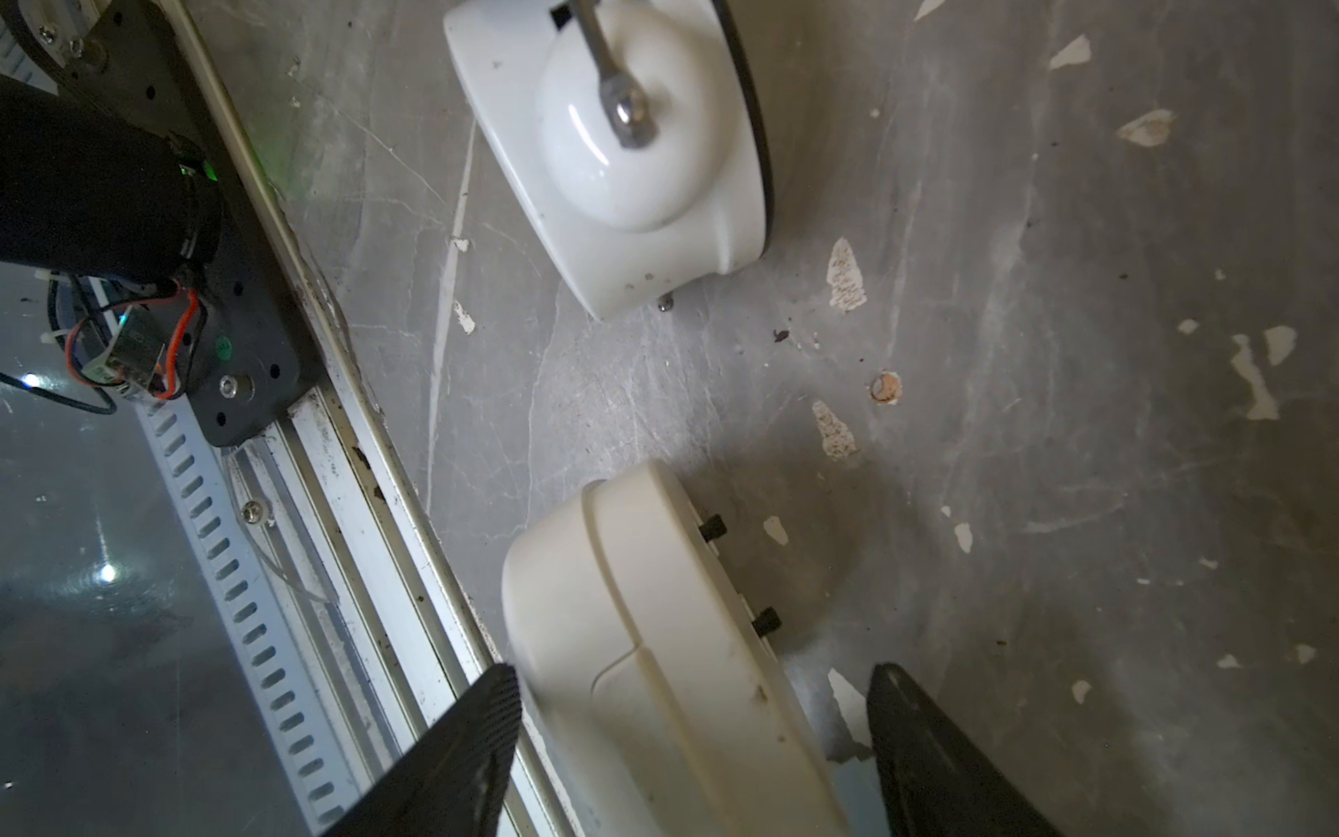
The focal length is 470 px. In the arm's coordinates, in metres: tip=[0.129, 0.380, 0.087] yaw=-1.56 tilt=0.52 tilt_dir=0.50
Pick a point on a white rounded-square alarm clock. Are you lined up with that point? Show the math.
White rounded-square alarm clock: at (652, 652)
Spot straight below the gripper: (686, 690)
Gap right in the picture: about -0.003 m
Gap up in the picture: about 0.012 m
Picture right, in the arm's axes = (cos(yaw), sin(yaw)) = (cos(-1.56), sin(-1.56)) = (0.011, -1.000)
Picture up, in the arm's axes = (-sin(yaw), cos(yaw)) = (1.000, 0.011)
Move = gap right * picture right + gap up * picture up = -0.003 * (0.011, -1.000) + 0.012 * (1.000, 0.011) = (0.012, 0.003) m
Goal = tip + move = (0.129, 0.380) + (0.012, 0.003) = (0.141, 0.383) m
Length of the move = sqrt(0.012^2 + 0.003^2) = 0.012 m
Lined up (within 0.02 m)? 0.012 < 0.02, so yes
